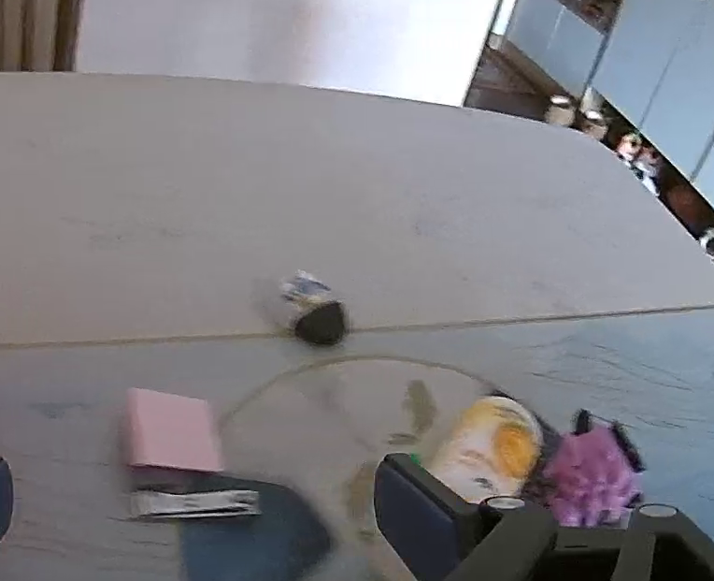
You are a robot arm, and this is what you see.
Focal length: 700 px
distance from camera to the spot at (693, 97) - 87 inches
depth of the spot at (103, 223) - 16 inches
the spot at (621, 154) depth value - 100 inches
closest between the spot at (224, 411) and the spot at (680, 376) - the spot at (224, 411)
measured depth of the spot at (133, 326) - 14 inches
lens-to-spot at (6, 39) distance - 39 inches
Euclidean distance the spot at (680, 376) to the spot at (224, 411) - 14 inches
